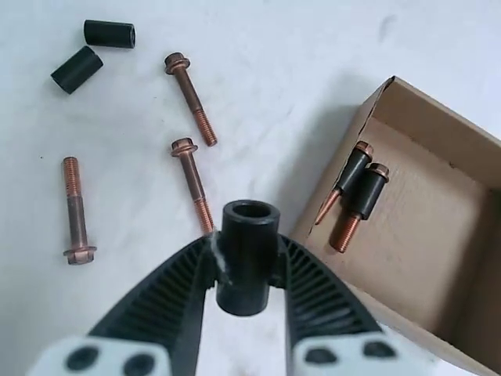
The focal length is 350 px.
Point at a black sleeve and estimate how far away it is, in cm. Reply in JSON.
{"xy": [248, 274], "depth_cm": 12.2}
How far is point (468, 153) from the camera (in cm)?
28.9
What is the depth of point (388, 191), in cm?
29.8
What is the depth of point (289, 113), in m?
0.295
